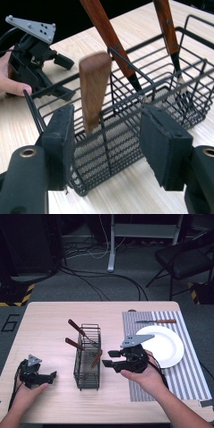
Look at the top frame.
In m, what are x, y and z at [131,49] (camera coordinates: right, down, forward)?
(0.028, -0.067, 0.230)

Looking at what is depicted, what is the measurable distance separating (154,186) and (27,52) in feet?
0.930

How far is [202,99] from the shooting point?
1.098 ft

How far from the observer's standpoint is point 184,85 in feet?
0.601

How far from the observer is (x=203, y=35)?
1.500 ft

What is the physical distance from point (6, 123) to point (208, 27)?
0.496 m

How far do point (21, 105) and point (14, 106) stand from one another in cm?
1.5

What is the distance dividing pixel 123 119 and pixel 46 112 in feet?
0.736

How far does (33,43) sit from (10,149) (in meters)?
0.179

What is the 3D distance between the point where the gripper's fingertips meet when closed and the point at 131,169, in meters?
0.180

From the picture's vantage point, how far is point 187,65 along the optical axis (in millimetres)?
396

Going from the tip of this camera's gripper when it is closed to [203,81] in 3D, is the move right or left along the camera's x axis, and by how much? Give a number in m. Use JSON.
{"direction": "right", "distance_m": 0.174}

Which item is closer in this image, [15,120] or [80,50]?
[15,120]

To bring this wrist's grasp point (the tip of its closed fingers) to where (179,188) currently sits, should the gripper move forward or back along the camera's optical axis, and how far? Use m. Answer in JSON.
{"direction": "back", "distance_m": 0.033}

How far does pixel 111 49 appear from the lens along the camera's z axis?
0.202 metres

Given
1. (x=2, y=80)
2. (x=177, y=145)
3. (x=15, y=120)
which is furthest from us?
(x=15, y=120)

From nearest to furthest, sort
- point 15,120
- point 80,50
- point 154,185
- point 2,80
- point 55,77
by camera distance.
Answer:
point 154,185 < point 2,80 < point 15,120 < point 55,77 < point 80,50

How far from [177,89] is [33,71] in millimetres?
232

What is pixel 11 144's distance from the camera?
315 mm

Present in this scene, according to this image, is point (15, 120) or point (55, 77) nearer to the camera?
point (15, 120)

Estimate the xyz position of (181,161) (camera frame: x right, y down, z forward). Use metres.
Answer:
(0.028, 0.021, 0.076)

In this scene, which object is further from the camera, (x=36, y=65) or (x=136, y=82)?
(x=36, y=65)

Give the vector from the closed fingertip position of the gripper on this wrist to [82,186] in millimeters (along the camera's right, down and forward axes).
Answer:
(-29, 89, 118)

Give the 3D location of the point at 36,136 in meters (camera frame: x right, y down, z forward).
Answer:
(-0.119, 0.049, 0.321)

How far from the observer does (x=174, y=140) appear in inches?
2.87

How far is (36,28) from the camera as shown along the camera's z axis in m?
0.293

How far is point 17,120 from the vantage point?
0.350 m
